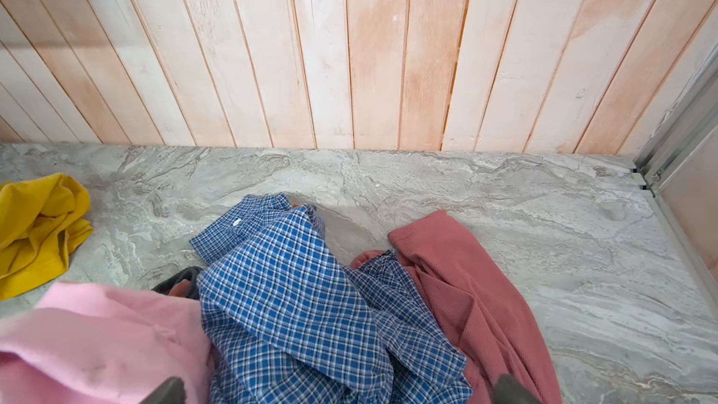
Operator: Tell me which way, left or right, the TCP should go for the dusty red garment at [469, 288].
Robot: Right
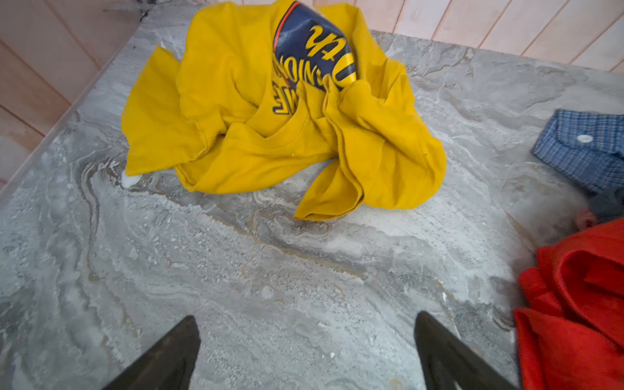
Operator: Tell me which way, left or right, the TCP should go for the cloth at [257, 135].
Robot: Left
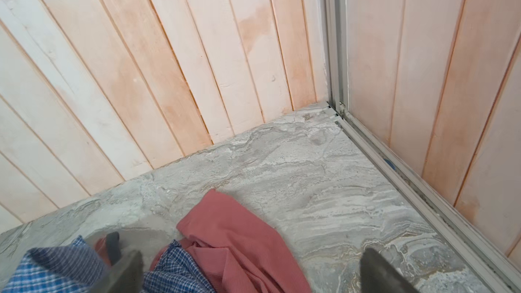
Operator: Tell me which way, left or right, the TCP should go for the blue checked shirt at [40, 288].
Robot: Left
